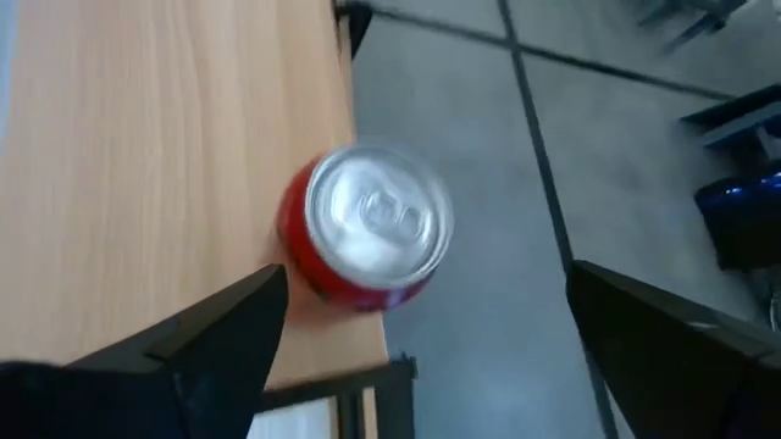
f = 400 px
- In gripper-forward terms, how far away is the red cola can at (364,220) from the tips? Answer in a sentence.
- The red cola can at (364,220) lies ahead of the gripper tips, along the gripper axis, by 34mm.
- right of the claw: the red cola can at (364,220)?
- No.
